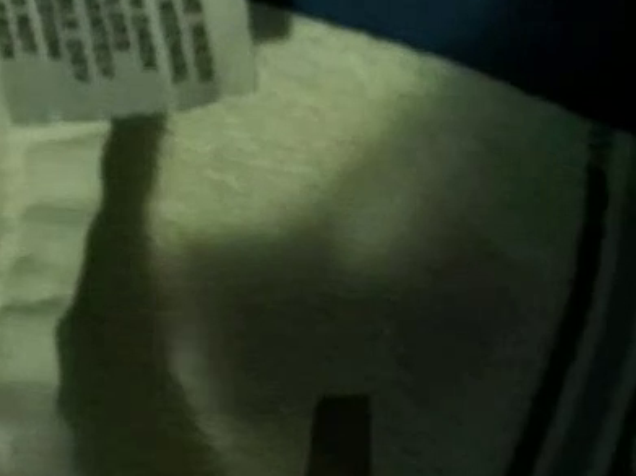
What is the direct line distance between the point at (x=15, y=54) and the point at (x=230, y=161) in metres? Return JSON.
=> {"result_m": 0.035}
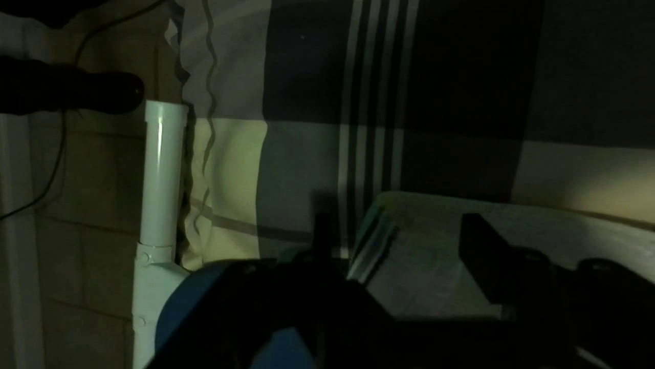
What is the direct line distance between the point at (x=569, y=264) and the point at (x=359, y=51) in metres? Return JSON.
=> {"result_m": 0.151}
